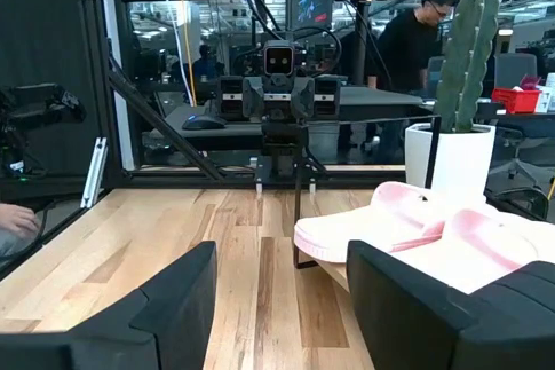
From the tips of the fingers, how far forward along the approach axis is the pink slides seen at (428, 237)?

Around 25.7 cm to go.

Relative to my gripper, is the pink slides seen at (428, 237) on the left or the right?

Easy: right.

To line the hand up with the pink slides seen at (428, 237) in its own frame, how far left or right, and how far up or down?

You'd move 17.8 cm to the right and 12.7 cm down.

